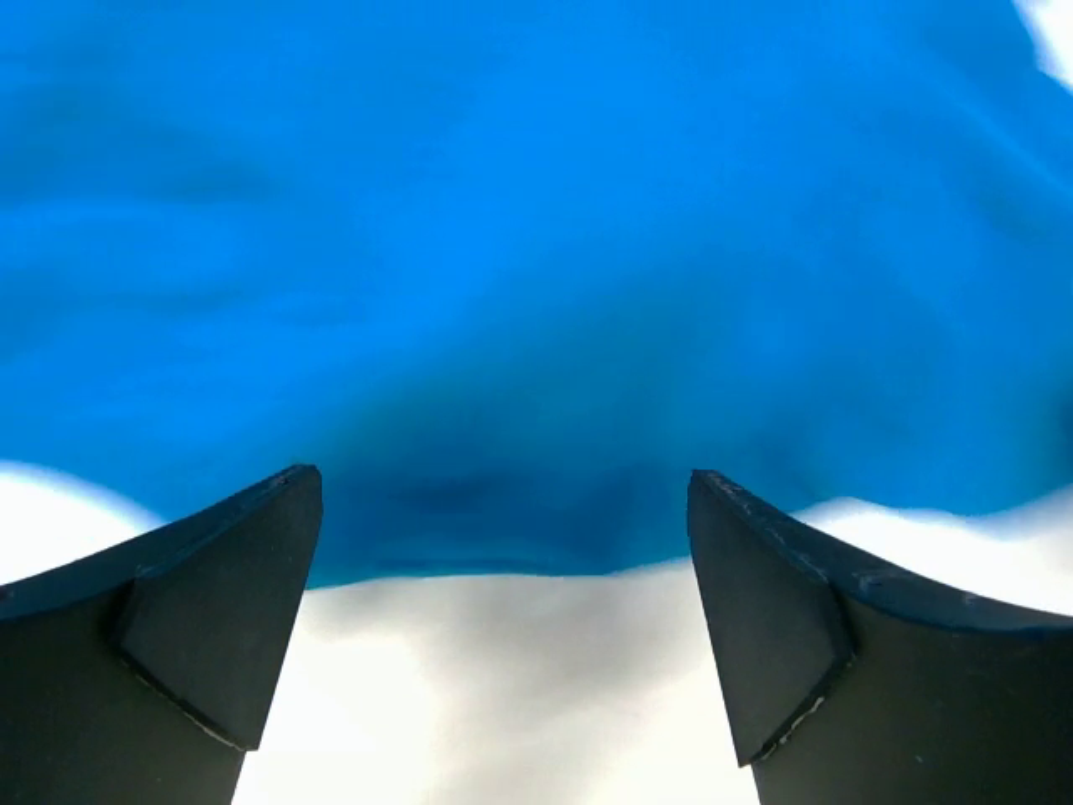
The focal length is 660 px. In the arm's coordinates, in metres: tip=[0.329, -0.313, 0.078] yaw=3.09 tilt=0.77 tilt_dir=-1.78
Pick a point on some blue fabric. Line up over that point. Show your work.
Blue fabric: at (512, 264)
Where the gripper would land: (481, 438)
Gap right in the image ~ 0.010 m
Gap up in the image ~ 0.054 m
Image right, in the arm's axes = (cos(yaw), sin(yaw)) = (cos(3.09), sin(3.09)) = (-0.999, 0.052)
Image up, in the arm's axes = (-sin(yaw), cos(yaw)) = (-0.052, -0.999)
Move = gap right * image right + gap up * image up = 0.010 * (-0.999, 0.052) + 0.054 * (-0.052, -0.999) = (-0.013, -0.053) m
Target = tip + move = (0.329, -0.313) + (-0.013, -0.053) = (0.316, -0.366) m
Distance to move = sqrt((-0.013)**2 + (-0.053)**2) = 0.055 m
Lined up before moving (within 0.02 m)? 0.055 >= 0.02, so no
